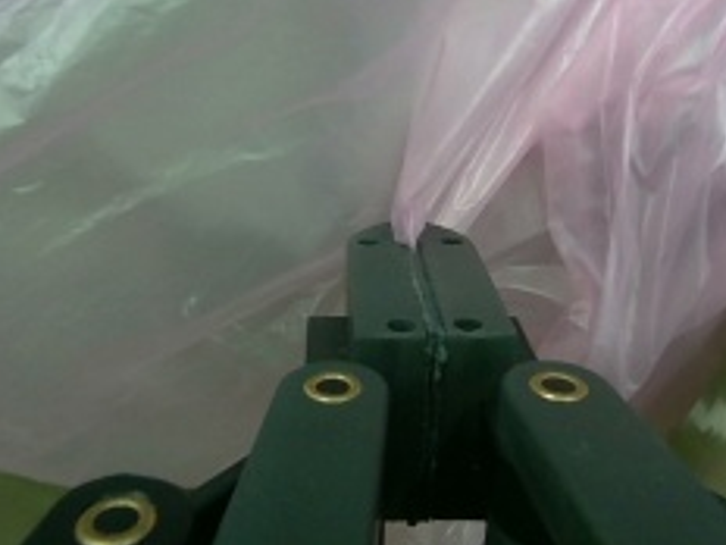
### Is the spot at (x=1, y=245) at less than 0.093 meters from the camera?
Nope

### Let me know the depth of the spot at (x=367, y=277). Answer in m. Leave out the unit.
0.098

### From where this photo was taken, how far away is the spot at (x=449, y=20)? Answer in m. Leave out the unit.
0.123

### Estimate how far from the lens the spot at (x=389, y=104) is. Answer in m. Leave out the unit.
0.125

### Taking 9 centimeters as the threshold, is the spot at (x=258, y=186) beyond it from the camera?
Yep

